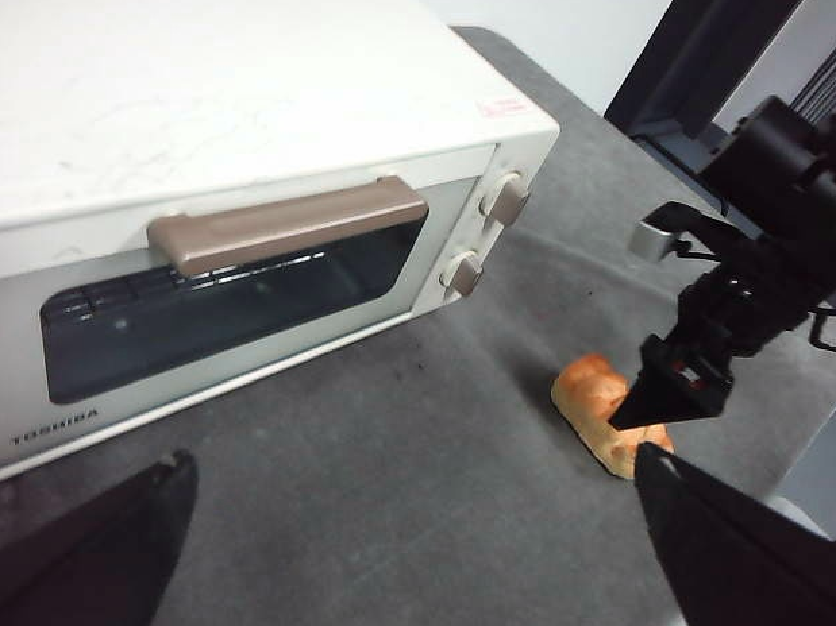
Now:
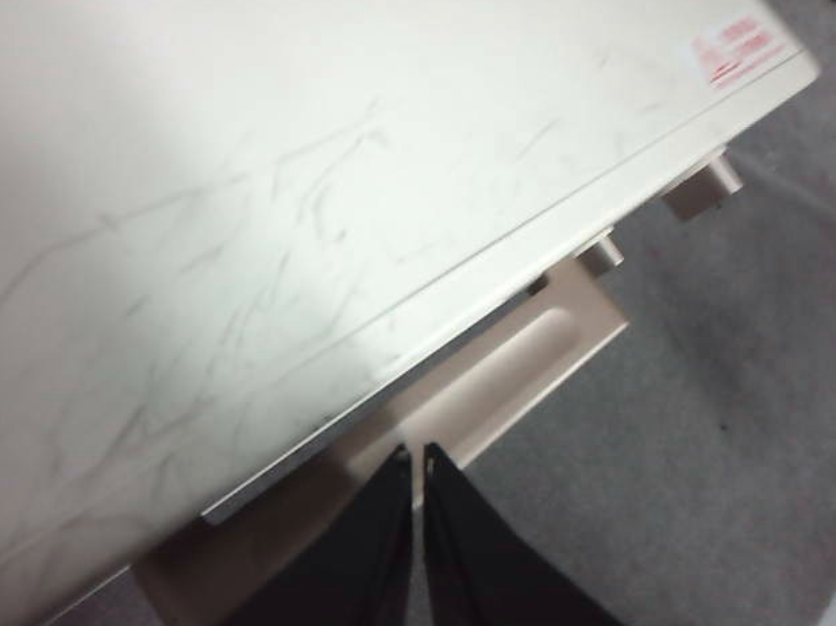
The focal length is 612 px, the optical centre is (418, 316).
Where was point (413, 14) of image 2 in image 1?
[315, 67]
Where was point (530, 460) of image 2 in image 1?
[434, 435]
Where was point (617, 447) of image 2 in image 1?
[507, 436]
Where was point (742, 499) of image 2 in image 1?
[618, 487]
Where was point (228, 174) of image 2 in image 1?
[216, 97]
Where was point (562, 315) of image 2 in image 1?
[389, 191]
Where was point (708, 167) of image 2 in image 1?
[508, 182]
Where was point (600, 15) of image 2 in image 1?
[419, 83]
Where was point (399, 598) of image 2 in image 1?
on the gripper
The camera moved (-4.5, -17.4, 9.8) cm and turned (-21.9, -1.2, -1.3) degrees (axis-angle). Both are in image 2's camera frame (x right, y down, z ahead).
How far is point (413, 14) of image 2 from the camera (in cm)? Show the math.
Match in image 1: (315, 67)
Lens distortion: small
Corrected for the turn = (315, 67) rotated by (21.9, 1.2, 1.3) degrees = (311, -277)
Disparity in y = -277 − 14 = -291 px
Pixels from centre = -277 − 316 = -593 px
Depth = (focal length × move down − pixels from centre × move ahead) / disparity = (612 × (-17.4) − (-593) × 9.8) / (-291) = (-10648.8 − (-5811.4)) / (-291) = -4837.4 / (-291) = 16.6 cm
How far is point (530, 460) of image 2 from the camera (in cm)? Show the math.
Match in image 1: (434, 435)
Lens distortion: small
Corrected for the turn = (434, 435) rotated by (21.9, 1.2, 1.3) degrees = (447, 199)
Disparity in y = 199 − 460 = -261 px
Pixels from centre = 199 − 316 = -117 px
Depth = (focal length × move down − pixels from centre × move ahead) / disparity = (612 × (-17.4) − (-117) × 9.8) / (-261) = (-10648.8 − (-1146.6)) / (-261) = -9502.2 / (-261) = 36.4 cm
